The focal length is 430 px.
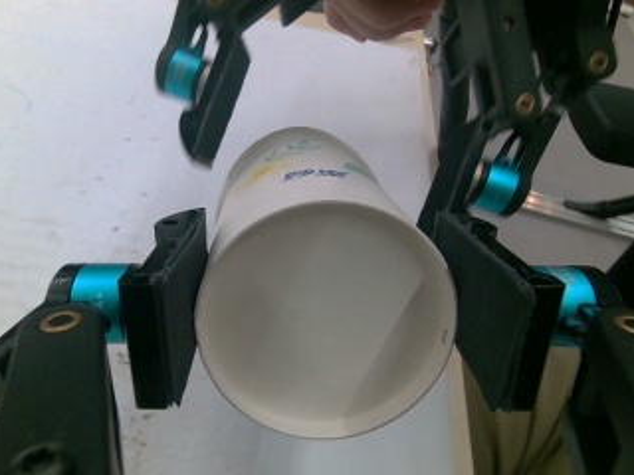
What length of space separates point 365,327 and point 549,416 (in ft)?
1.00

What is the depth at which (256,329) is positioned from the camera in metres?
0.09

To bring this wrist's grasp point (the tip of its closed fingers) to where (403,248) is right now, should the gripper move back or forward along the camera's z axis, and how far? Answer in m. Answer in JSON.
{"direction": "back", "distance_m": 0.030}

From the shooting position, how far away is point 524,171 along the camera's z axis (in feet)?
0.43

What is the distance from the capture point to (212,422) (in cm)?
19.5

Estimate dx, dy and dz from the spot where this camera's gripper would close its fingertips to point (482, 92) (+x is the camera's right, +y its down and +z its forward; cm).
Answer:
(4.9, -5.1, 1.8)

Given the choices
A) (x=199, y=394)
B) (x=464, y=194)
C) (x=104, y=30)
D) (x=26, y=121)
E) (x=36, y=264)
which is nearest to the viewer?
(x=464, y=194)

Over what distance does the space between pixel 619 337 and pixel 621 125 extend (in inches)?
12.17

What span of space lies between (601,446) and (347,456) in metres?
0.15

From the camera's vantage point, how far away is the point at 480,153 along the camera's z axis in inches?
5.29

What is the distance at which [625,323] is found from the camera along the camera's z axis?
0.07m

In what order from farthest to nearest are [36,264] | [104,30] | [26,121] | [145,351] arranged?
[104,30] > [26,121] > [36,264] > [145,351]

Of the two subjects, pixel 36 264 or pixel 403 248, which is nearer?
pixel 403 248

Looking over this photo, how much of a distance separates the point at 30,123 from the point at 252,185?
10.94 inches

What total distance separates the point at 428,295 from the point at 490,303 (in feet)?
0.04

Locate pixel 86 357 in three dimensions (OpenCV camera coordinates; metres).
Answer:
(-0.033, 0.017, 0.059)

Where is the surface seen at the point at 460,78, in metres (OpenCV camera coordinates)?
(0.048, -0.054, 0.150)

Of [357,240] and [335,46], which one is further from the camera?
[335,46]

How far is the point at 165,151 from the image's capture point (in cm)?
29.7

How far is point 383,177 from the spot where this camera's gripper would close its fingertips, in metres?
0.22

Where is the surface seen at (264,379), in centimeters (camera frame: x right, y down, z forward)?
(-1.1, 3.0, 8.9)

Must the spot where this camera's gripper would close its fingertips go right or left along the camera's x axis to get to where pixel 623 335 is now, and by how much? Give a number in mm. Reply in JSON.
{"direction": "right", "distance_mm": 45}

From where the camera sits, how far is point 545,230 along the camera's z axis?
3.734ft

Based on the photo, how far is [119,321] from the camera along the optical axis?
0.251 ft

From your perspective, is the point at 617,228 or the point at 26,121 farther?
the point at 617,228

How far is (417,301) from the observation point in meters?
0.09

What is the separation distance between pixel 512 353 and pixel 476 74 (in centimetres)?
9.0
